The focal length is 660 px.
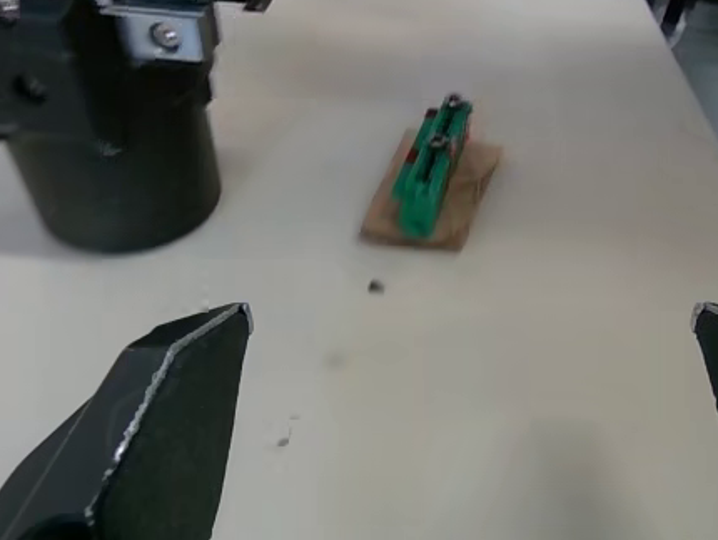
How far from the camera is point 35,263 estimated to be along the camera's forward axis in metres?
0.178

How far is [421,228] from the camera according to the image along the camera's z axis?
0.572 feet

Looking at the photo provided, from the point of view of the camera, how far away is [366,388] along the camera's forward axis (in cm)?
14.4

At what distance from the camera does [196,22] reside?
0.433 ft

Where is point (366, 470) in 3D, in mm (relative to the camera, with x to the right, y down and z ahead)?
(2, 39, 130)

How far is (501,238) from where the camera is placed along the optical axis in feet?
0.589

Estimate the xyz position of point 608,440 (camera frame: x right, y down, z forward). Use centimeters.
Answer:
(5.2, 3.5, 13.1)

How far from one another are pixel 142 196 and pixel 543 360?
0.339ft

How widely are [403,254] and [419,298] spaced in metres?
0.017

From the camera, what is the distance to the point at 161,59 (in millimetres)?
140

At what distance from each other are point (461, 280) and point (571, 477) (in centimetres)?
5.9

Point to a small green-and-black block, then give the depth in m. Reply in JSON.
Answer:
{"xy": [433, 183], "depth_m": 0.173}

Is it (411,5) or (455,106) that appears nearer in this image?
(455,106)

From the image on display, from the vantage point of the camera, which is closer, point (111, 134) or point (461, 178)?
point (111, 134)

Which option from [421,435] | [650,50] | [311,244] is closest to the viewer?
[421,435]

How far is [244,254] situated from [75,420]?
0.356ft

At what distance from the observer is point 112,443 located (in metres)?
0.066

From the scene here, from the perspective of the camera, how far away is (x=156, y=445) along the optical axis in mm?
71
